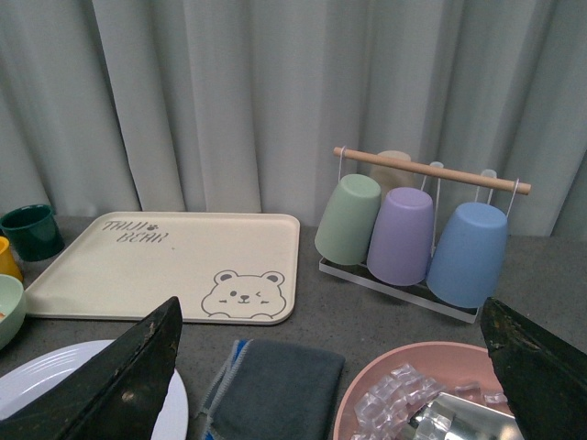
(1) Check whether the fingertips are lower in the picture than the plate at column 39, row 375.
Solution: nope
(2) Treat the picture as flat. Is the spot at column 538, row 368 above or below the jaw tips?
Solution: below
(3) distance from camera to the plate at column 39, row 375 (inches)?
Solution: about 15.7 inches
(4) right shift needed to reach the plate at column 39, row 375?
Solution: nope
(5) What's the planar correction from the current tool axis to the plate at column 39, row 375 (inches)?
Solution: left 11.3 inches, then down 10.8 inches
